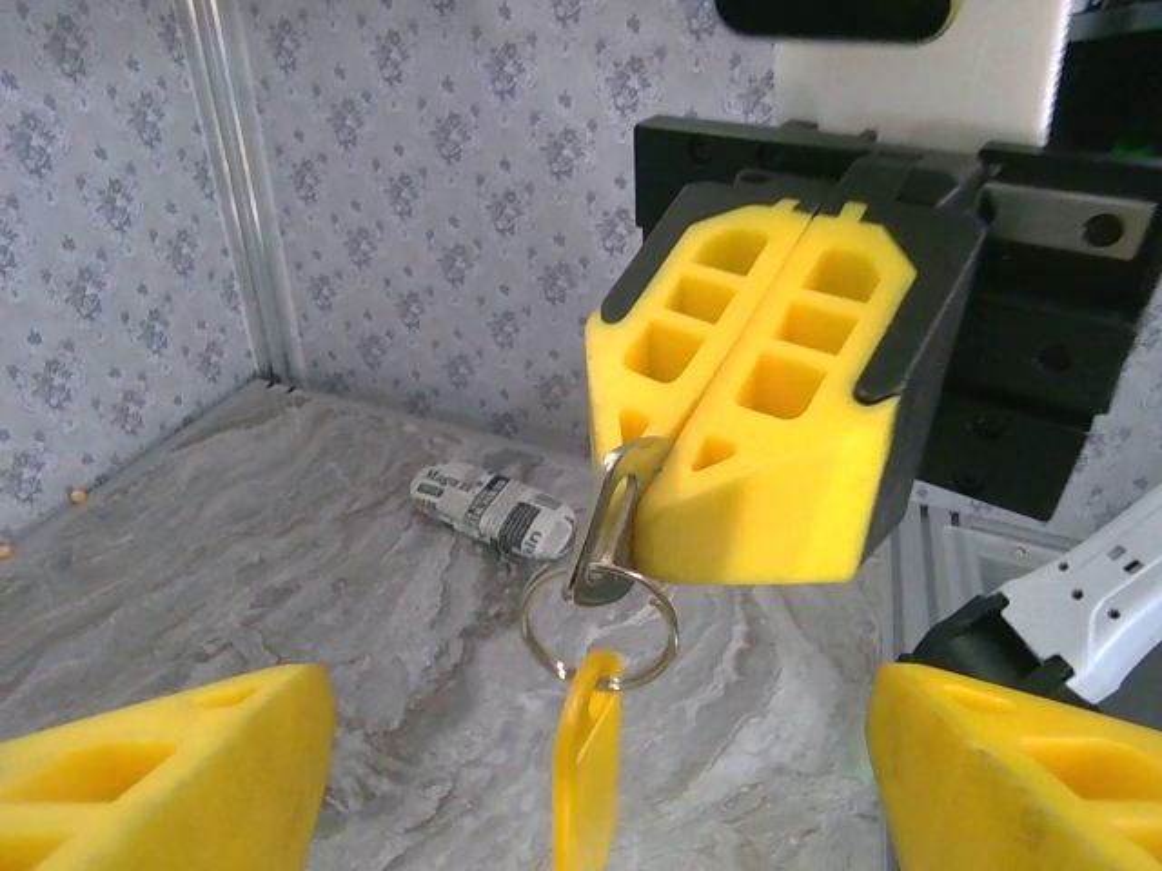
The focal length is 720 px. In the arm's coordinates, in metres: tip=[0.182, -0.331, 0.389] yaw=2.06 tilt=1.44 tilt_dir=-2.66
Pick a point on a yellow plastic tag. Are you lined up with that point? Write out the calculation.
Yellow plastic tag: at (583, 781)
Spot straight below the gripper: (593, 790)
Gap right in the image ≈ -0.001 m
Gap up in the image ≈ 0.004 m
Image right, in the arm's axes = (cos(yaw), sin(yaw)) = (cos(2.06), sin(2.06)) = (-0.470, 0.883)
Image up, in the arm's axes = (-sin(yaw), cos(yaw)) = (-0.883, -0.470)
Move = gap right × image right + gap up × image up = -0.001 × (-0.470, 0.883) + 0.004 × (-0.883, -0.470) = (-0.003, -0.003) m
Target = tip + move = (0.182, -0.331) + (-0.003, -0.003) = (0.179, -0.334) m
Length of the move = √((-0.003)² + (-0.003)²) = 0.004 m
Lined up (within 0.02 m)? 0.004 < 0.02, so yes
